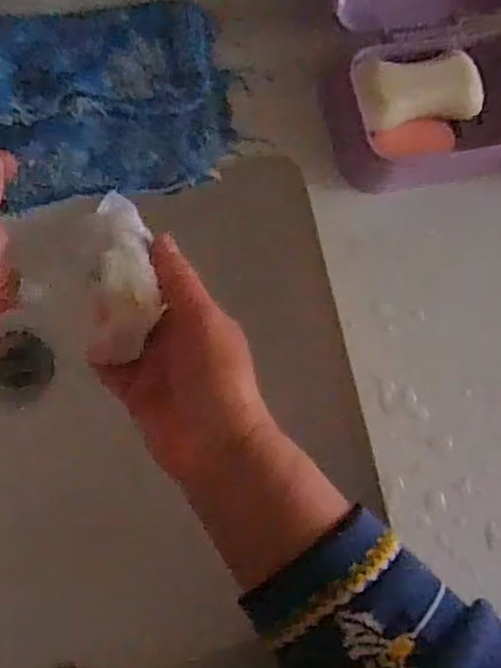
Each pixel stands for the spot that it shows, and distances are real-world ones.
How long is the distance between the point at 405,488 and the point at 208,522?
0.494 ft

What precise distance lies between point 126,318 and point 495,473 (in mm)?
259

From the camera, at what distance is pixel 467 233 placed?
451 millimetres

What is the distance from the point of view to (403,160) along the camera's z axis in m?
0.446

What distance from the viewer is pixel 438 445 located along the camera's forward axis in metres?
0.423

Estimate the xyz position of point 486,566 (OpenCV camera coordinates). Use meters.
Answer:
(0.147, 0.146, 0.417)

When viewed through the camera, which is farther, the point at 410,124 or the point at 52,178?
the point at 410,124

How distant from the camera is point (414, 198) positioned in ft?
1.450

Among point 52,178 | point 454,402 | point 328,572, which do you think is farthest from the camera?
point 454,402

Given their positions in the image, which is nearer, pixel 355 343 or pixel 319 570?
pixel 319 570

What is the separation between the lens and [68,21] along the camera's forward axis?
1.302ft

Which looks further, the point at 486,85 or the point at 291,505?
the point at 486,85

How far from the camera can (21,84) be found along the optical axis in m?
0.386

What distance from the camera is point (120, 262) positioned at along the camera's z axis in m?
0.329

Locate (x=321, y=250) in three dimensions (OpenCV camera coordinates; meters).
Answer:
(0.045, -0.054, 0.433)

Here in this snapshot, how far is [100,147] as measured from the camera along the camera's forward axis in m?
0.403

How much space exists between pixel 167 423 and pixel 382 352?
16.6cm

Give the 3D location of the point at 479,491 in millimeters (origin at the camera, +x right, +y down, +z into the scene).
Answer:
(145, 100, 424)

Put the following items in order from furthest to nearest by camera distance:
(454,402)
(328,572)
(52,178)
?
(454,402) > (52,178) > (328,572)

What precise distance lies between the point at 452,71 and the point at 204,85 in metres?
0.164

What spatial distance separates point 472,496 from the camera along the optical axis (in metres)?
0.422

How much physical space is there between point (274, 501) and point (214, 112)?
255mm
